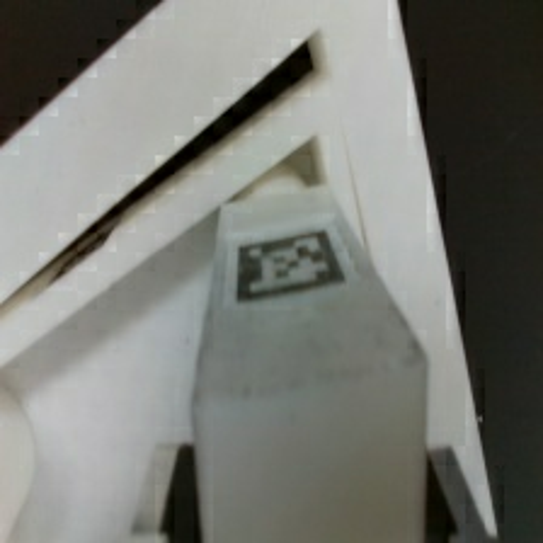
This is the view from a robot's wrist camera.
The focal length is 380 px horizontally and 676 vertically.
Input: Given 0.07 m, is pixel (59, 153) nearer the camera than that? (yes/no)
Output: No.
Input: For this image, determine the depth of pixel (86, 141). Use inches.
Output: 4.0 in.
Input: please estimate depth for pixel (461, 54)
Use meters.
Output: 0.132 m.
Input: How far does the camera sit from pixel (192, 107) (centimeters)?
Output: 10.1 cm.
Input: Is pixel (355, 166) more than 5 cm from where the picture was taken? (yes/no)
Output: Yes.
